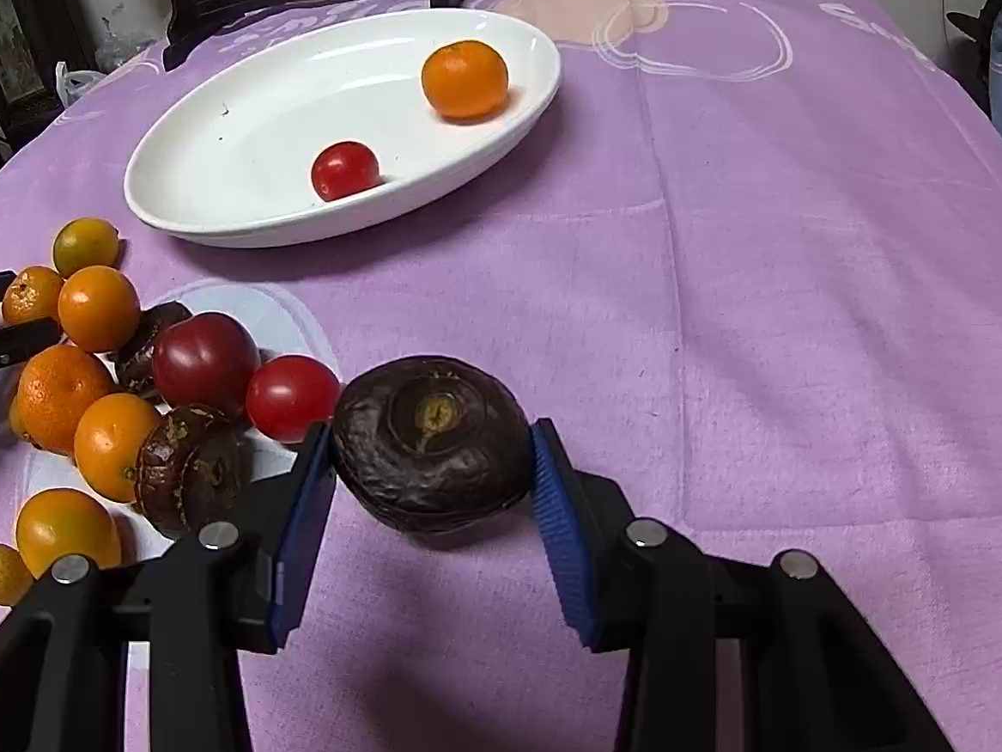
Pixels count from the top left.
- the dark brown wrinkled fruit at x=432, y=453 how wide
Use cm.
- 4.3 centimeters or so.
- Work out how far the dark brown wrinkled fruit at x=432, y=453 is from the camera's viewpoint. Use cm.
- Its depth is about 10.9 centimeters.
